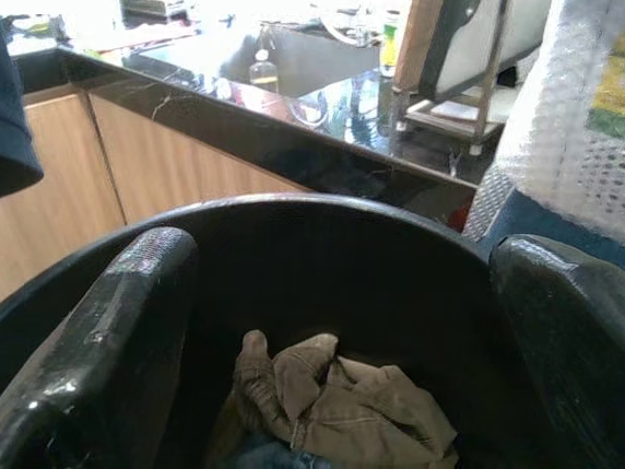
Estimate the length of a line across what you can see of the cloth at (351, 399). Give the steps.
Real span ≈ 15.7 cm
Endpoints: (227, 398), (433, 400)
Span in pixels = √((433 - 227)² + (400 - 398)²) = 206 px
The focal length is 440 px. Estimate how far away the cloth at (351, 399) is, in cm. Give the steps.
Depth = focal length · real span / span in pixels = 440 · 15.7 / 206 = 33.5 cm
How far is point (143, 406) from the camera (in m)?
0.07
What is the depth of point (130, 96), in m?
0.97
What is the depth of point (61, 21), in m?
1.22
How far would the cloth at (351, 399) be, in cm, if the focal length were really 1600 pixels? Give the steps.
Depth = focal length · real span / span in pixels = 1600 · 15.7 / 206 = 121.9 cm
